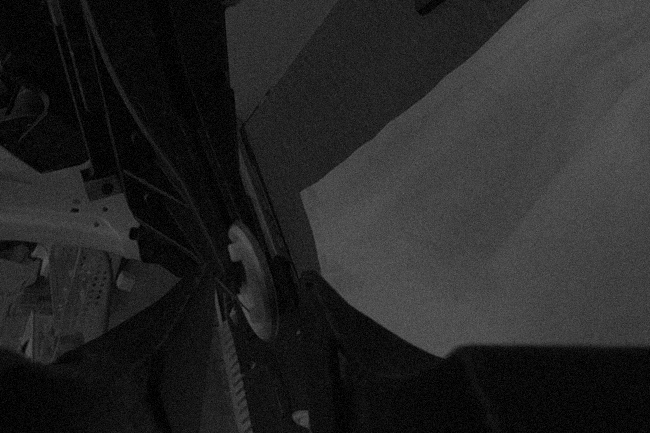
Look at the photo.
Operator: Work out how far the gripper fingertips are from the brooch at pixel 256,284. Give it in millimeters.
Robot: About 3 mm
